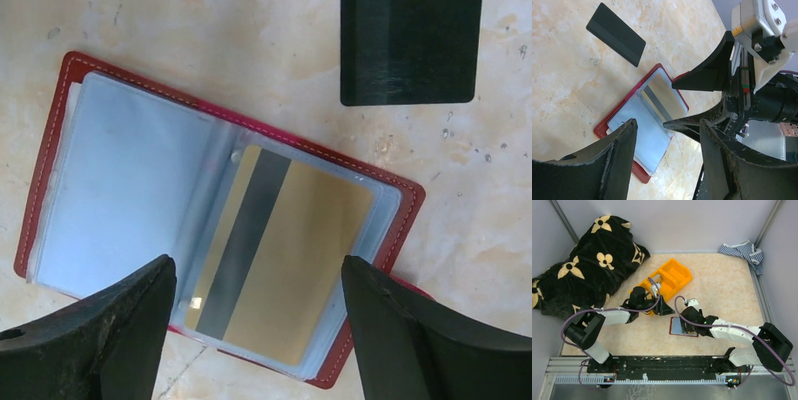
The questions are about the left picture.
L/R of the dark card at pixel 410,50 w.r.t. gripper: Right.
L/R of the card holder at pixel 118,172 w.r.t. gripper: Left.
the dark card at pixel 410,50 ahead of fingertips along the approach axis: 63 mm.
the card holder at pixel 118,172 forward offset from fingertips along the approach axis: 32 mm.
